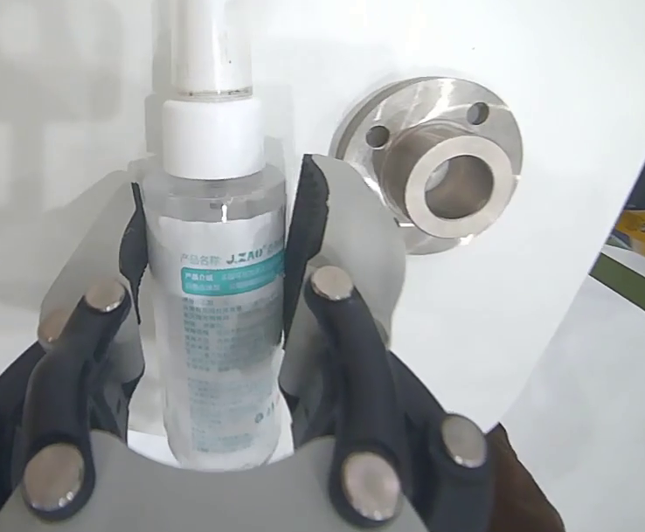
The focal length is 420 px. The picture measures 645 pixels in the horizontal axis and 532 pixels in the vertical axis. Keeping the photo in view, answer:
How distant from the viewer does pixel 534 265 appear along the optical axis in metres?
0.166

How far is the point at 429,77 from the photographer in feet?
0.415

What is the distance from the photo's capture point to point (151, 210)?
0.099 metres

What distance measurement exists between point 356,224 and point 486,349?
10.6cm

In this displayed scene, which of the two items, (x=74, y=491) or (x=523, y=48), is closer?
(x=74, y=491)

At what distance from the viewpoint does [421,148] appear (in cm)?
11.9

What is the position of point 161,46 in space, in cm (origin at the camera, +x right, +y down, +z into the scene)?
(-4.6, -6.2, 10.7)

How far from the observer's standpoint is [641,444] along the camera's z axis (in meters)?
1.354

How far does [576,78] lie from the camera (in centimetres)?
13.7

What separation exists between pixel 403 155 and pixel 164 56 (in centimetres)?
7.5

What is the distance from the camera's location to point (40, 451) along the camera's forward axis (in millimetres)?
58

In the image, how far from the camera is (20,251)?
127 mm

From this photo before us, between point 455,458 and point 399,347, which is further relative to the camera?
point 399,347

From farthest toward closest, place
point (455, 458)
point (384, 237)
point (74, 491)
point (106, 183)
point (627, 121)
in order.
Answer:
1. point (627, 121)
2. point (106, 183)
3. point (384, 237)
4. point (455, 458)
5. point (74, 491)

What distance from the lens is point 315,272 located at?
0.087 metres

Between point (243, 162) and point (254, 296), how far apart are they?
0.033 meters

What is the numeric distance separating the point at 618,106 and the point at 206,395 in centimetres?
15.4

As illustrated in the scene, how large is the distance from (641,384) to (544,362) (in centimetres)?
31.6

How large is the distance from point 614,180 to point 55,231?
0.623ft

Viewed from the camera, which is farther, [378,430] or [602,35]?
[602,35]

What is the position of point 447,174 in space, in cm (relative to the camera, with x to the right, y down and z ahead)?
(3.6, -2.7, 13.1)

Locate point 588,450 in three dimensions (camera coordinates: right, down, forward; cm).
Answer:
(68.9, 48.0, 131.2)

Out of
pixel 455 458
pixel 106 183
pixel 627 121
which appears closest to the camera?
pixel 455 458
